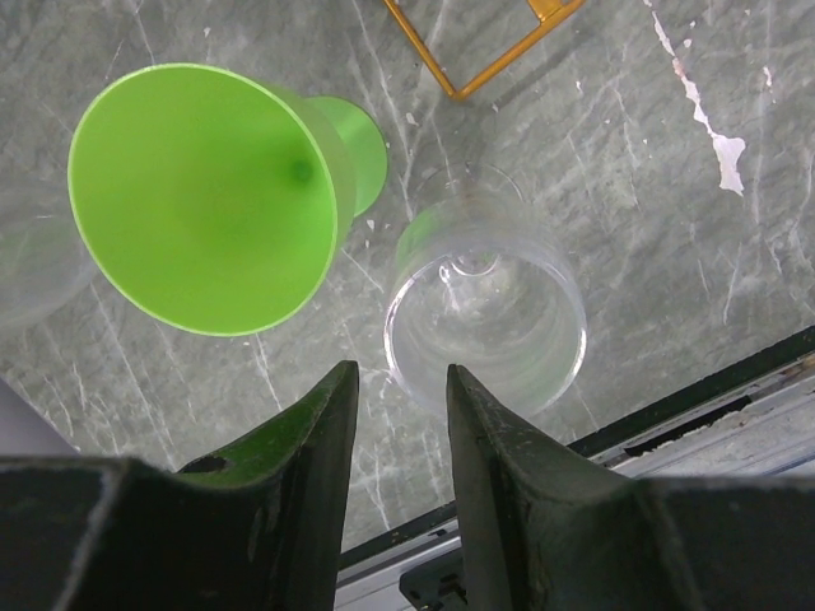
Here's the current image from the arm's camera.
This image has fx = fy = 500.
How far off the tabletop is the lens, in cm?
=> It's 31.0 centimetres up.
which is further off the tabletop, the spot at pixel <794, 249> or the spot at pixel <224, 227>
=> The spot at pixel <224, 227> is higher.
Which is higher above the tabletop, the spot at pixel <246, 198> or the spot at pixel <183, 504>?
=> It's the spot at pixel <183, 504>.
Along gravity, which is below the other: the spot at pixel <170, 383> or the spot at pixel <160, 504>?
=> The spot at pixel <170, 383> is lower.
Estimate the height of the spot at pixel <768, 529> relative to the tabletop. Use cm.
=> It's 28.1 centimetres up.
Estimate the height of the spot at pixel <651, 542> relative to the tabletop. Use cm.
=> It's 28.1 centimetres up.
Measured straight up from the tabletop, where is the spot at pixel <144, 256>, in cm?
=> It's 15.0 centimetres up.
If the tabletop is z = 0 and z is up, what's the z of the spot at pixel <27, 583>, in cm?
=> It's 28.8 centimetres up.
